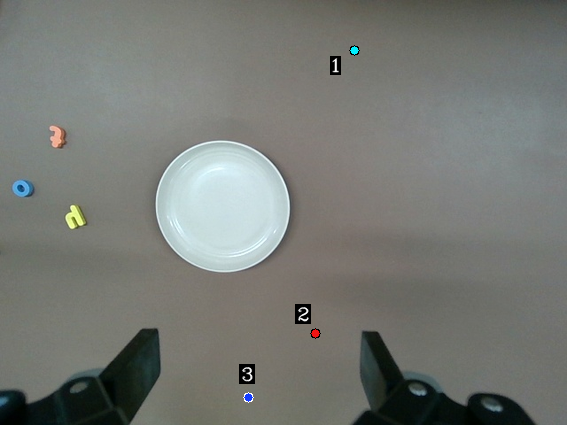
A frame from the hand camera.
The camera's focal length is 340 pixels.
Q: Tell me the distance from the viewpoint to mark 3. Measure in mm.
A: 591 millimetres.
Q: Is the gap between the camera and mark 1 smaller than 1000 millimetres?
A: Yes.
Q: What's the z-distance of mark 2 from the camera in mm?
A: 572 millimetres.
